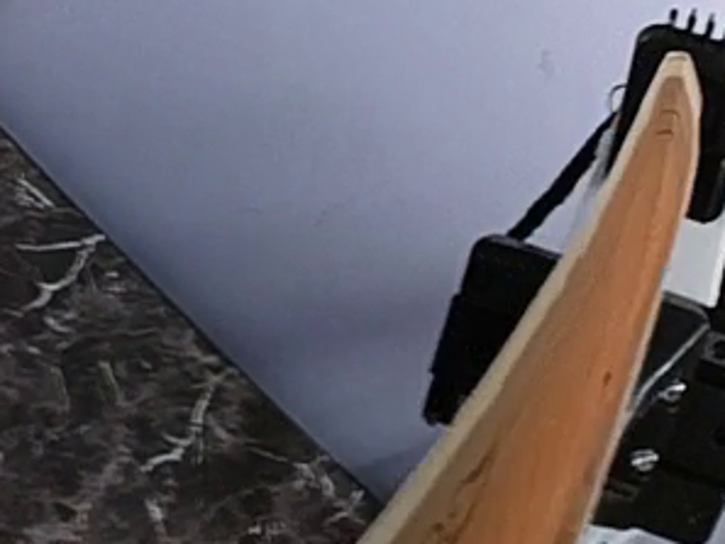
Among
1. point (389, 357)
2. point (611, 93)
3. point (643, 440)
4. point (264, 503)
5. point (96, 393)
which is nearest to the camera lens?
point (643, 440)

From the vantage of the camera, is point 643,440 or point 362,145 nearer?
point 643,440

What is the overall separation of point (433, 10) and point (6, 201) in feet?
1.36

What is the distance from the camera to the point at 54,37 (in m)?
0.82

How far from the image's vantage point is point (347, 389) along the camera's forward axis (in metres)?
0.83

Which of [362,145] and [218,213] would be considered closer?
[362,145]

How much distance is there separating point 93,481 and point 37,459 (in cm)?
4.3

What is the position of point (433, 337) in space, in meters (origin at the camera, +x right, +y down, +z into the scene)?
(0.067, 0.063, 0.797)

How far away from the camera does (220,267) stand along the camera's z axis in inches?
32.71

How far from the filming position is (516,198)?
29.44 inches

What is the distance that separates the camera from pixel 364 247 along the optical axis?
792 millimetres

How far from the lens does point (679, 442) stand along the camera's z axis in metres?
0.23

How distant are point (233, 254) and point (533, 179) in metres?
0.30

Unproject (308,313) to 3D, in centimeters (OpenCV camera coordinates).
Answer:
(-5.3, 4.1, 82.0)

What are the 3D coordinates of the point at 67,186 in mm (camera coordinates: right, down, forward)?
(-313, -93, 851)

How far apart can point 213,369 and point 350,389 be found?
0.506 ft

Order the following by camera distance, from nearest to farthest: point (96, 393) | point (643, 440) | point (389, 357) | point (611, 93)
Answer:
point (643, 440), point (96, 393), point (611, 93), point (389, 357)

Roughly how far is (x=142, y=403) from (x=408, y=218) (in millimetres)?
299

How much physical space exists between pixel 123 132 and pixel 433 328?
1.206 feet

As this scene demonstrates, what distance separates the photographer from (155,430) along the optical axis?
0.62 metres

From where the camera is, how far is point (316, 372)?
2.731 feet

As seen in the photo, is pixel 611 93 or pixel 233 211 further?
pixel 233 211

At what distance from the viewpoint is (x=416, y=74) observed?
742mm
